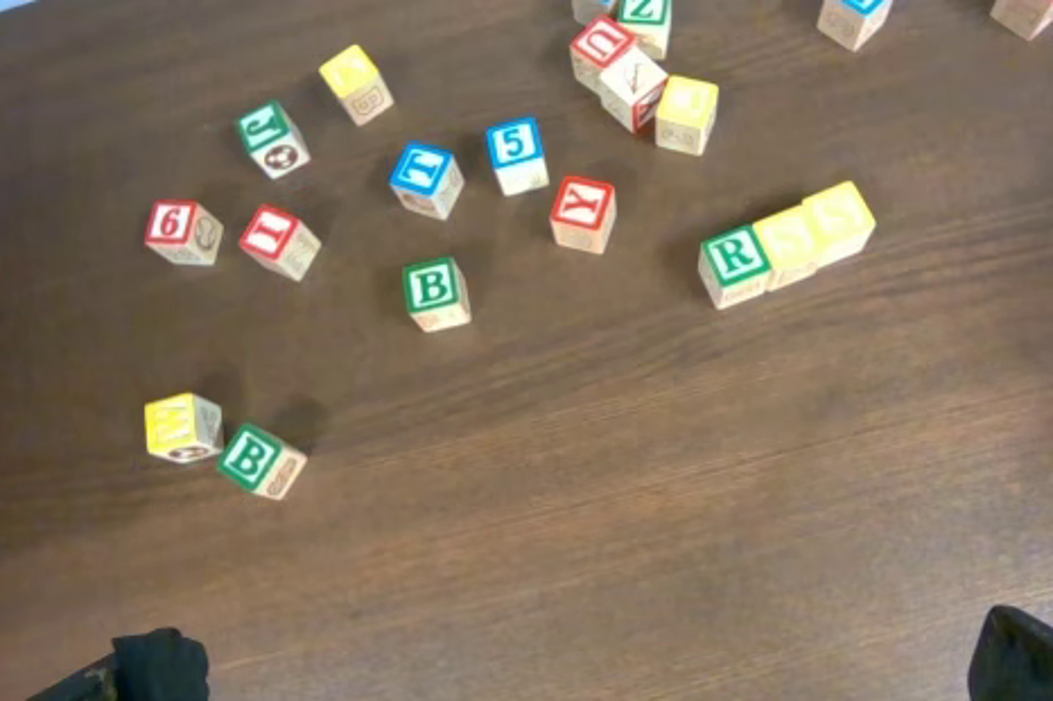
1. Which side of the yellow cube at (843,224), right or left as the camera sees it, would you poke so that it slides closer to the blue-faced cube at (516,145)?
right
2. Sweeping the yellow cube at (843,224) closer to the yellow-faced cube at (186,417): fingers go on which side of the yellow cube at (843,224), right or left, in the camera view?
right
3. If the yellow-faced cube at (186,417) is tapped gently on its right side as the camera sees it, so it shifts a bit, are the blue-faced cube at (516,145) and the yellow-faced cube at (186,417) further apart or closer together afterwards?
further apart
